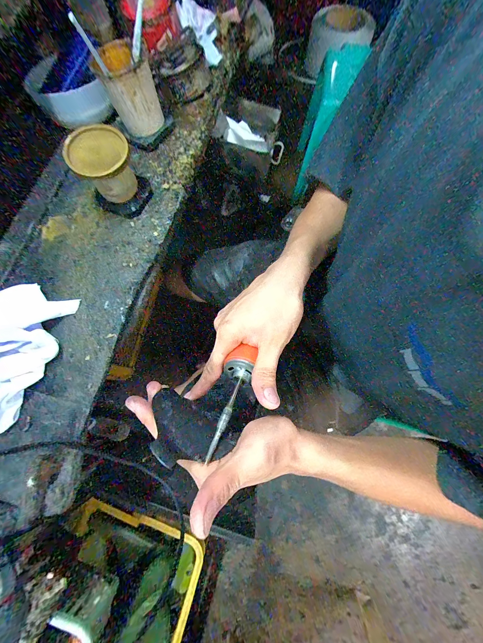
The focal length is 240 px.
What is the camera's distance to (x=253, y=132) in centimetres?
70.6

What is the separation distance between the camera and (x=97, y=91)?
0.419 meters

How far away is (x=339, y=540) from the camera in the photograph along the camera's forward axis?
826mm

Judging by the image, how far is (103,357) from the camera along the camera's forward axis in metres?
0.371

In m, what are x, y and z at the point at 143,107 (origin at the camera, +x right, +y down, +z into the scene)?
(-0.175, -0.384, 0.438)

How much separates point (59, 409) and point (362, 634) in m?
1.092

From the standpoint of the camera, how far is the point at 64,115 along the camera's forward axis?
47.3 centimetres

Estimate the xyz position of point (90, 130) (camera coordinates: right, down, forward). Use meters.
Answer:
(-0.243, -0.307, 0.392)

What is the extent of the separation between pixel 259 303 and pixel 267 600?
1064 millimetres

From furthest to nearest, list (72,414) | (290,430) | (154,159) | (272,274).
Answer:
(154,159) > (72,414) > (272,274) > (290,430)

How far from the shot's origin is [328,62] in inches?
34.00

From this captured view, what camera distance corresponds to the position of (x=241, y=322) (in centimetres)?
24.0

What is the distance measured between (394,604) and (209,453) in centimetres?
108.0

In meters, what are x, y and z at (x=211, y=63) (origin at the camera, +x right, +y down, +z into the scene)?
(-0.062, -0.536, 0.506)

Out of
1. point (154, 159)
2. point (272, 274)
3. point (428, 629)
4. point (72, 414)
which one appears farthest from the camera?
point (428, 629)

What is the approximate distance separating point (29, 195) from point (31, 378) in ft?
1.118

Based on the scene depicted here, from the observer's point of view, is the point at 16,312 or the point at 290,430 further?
the point at 16,312

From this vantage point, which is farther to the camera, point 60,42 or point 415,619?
point 415,619

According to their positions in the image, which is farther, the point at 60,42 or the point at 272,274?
the point at 60,42

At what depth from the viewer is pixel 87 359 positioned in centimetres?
37.1

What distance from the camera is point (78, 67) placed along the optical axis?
42.5 cm

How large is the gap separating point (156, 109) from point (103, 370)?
1.593 feet

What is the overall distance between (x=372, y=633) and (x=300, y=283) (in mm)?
1131
